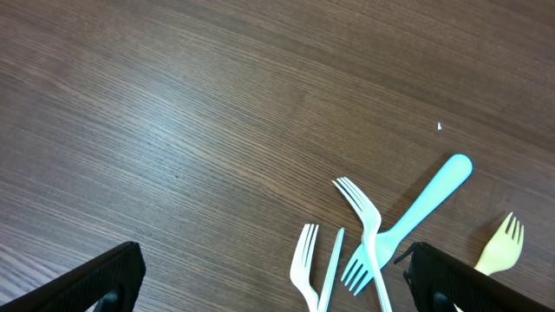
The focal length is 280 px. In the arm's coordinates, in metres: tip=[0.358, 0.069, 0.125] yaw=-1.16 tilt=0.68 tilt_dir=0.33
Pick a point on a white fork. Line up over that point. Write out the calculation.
White fork: at (299, 273)
Going straight down, the gripper lands at: (264, 235)
Offset right in the image: about 0.029 m
Offset up in the image: about -0.029 m
Image right, in the arm's axes = (cos(yaw), sin(yaw)) = (cos(-1.16), sin(-1.16)) = (0.399, -0.917)
Image up, in the arm's axes = (-sin(yaw), cos(yaw)) = (0.917, 0.399)
Move = offset right * image right + offset up * image up = 0.029 * (0.399, -0.917) + (-0.029) * (0.917, 0.399) = (-0.015, -0.038) m
Target = tip + move = (0.358, 0.069) + (-0.015, -0.038) = (0.343, 0.031) m
Distance to move = sqrt((-0.015)^2 + (-0.038)^2) = 0.041 m
Already lined up (within 0.02 m)? 0.041 >= 0.02, so no
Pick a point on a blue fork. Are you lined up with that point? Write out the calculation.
Blue fork: at (455, 170)
Going straight down, the gripper lands at: (264, 235)
Offset right in the image: about 0.169 m
Offset up in the image: about 0.057 m
Image right, in the arm's axes = (cos(yaw), sin(yaw)) = (cos(-1.16), sin(-1.16)) = (0.399, -0.917)
Image up, in the arm's axes = (-sin(yaw), cos(yaw)) = (0.917, 0.399)
Move = offset right * image right + offset up * image up = 0.169 * (0.399, -0.917) + 0.057 * (0.917, 0.399) = (0.120, -0.132) m
Target = tip + move = (0.358, 0.069) + (0.120, -0.132) = (0.478, -0.063) m
Distance to move = sqrt(0.120^2 + (-0.132)^2) = 0.178 m
Lined up (within 0.02 m)? 0.178 >= 0.02, so no
